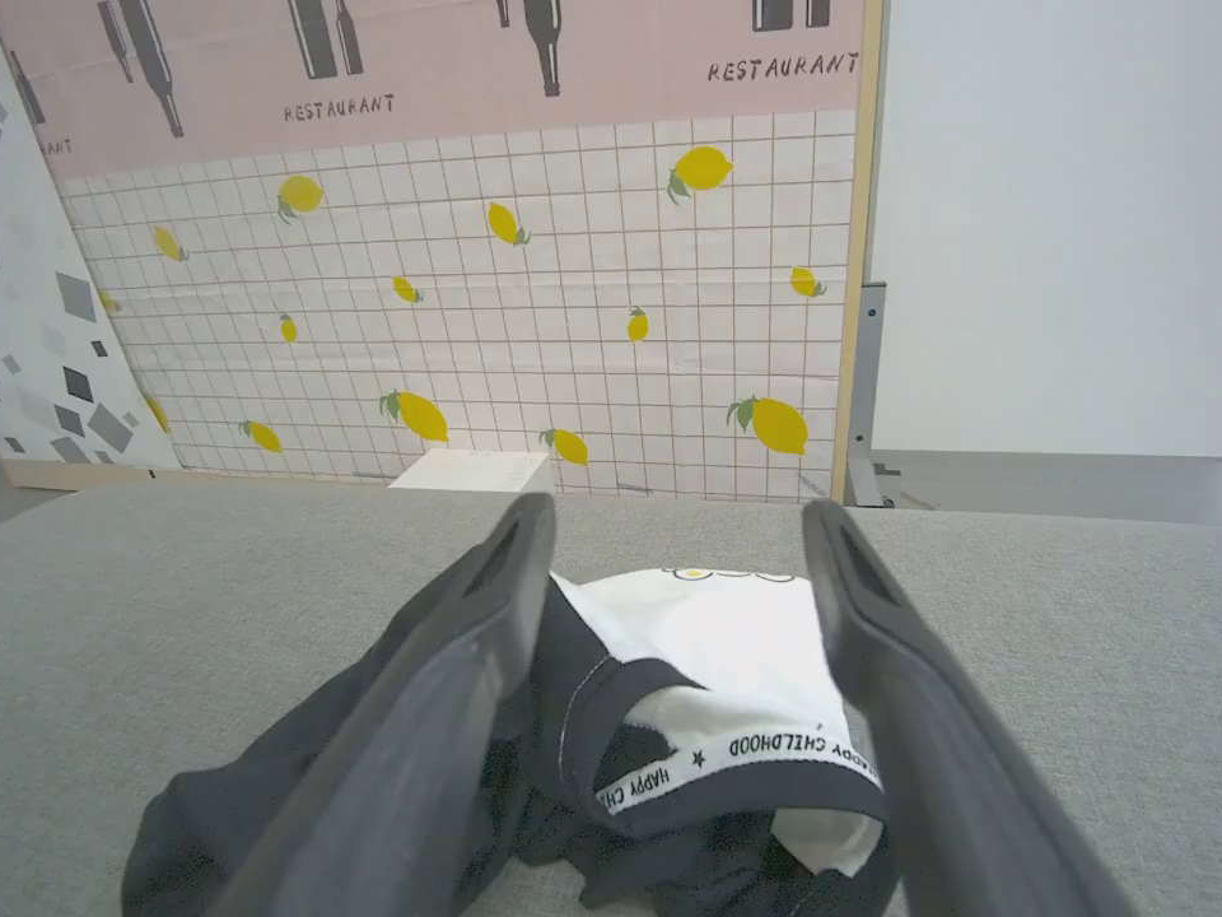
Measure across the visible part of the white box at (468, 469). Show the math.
True size ≈ 23.9 cm
Endpoints: (408, 467), (552, 473)
Size in the image = √((552 - 408)² + (473 - 467)²) = 144 px
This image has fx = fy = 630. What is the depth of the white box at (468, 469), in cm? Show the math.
Distance = focal length · true size / size in the image = 630 · 23.9 / 144 = 104.6 cm
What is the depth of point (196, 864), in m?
0.204
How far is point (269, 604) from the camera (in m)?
0.373
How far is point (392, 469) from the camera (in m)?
1.130
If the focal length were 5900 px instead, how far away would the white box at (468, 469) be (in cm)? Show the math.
Distance = focal length · true size / size in the image = 5900 · 23.9 / 144 = 979.2 cm
